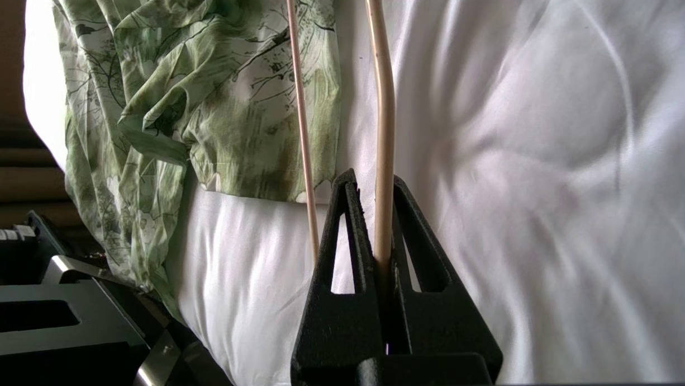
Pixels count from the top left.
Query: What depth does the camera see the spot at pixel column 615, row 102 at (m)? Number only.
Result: 0.158
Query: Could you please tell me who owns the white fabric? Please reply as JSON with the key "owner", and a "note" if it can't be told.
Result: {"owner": null, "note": "The photo can't show who owns the white fabric."}
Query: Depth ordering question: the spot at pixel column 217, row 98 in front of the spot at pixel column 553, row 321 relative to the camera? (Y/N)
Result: N
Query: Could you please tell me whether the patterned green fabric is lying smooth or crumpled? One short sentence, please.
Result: The patterned green fabric is crumpled.
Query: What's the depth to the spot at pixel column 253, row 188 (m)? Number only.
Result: 0.266
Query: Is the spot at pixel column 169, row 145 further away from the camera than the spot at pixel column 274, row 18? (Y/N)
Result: Y
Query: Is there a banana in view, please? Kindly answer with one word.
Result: No
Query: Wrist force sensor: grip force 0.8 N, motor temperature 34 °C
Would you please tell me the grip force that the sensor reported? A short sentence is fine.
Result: The reported grip force is 0.8 N.
